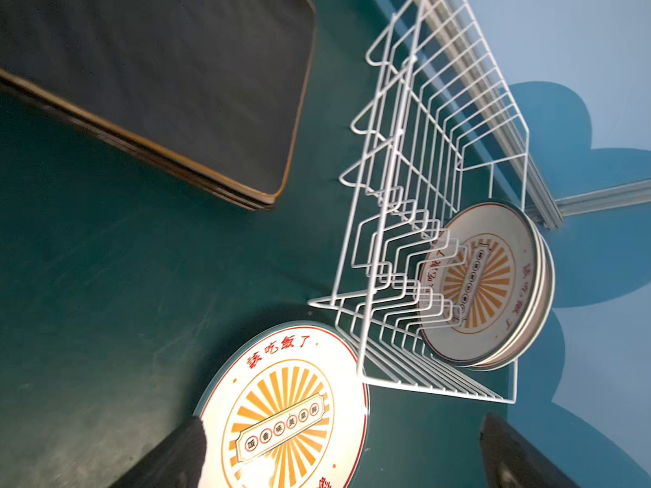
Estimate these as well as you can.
(1) Tell me how far it is between the surface at (37, 88) and the surface at (548, 97). Measure in centimetres. Digits only.
Solution: 68.7
(2) From the camera's point of view, is the surface at (344, 143) or the surface at (447, 418) farther away?
Solution: surface at (447, 418)
(3) what is distance of the surface at (501, 59) to the camera
Measure in centimetres. Digits only.
Solution: 47.6
(4) Out of the surface at (37, 88) and the surface at (80, 227), which is closer in?
Solution: surface at (37, 88)
(5) What distance is the surface at (548, 97) from the camera at, in centimetres? Digits only.
Solution: 50.9
(6) Tell me the distance from the viewpoint to the surface at (119, 155). Measure in centimetres. Digits only.
Solution: 21.7
(7) What's the 3D distance the surface at (344, 143) to the surface at (80, 227), in centimetres? Digits only.
Solution: 27.2
